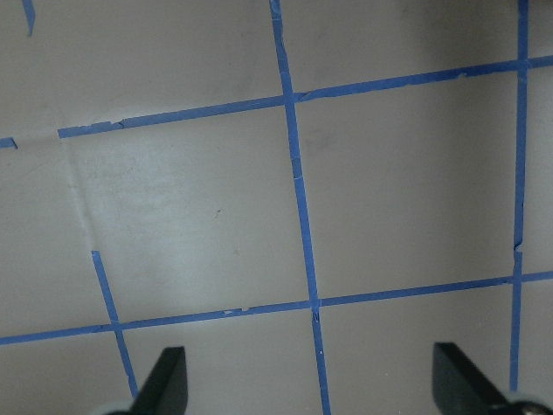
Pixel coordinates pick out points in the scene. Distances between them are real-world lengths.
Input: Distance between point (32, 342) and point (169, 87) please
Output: approx 366 mm
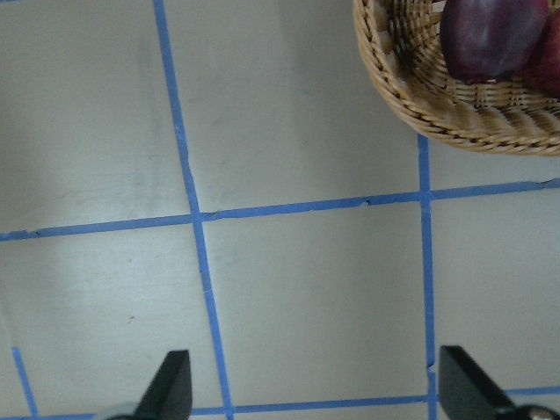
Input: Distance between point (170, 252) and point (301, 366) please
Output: approx 196 mm
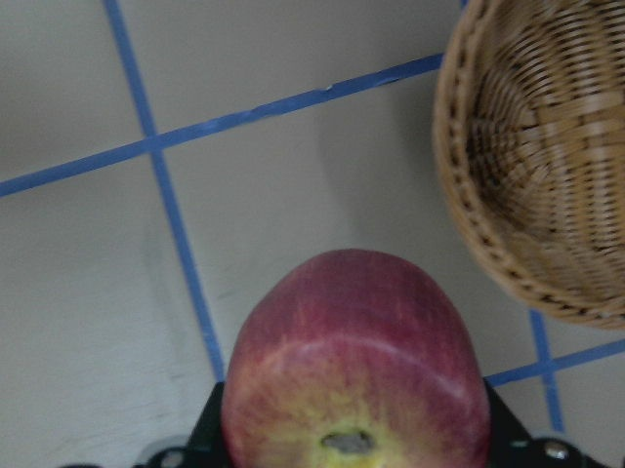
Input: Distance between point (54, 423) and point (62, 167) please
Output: approx 195 mm
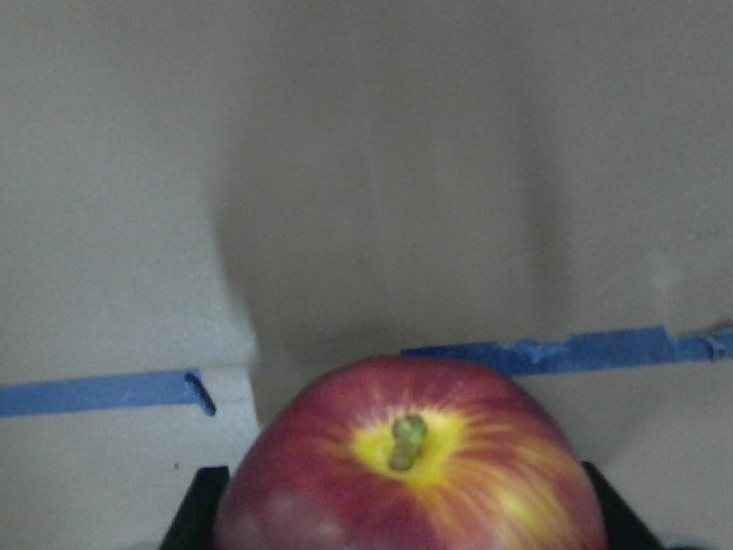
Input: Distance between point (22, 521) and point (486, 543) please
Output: approx 150 mm
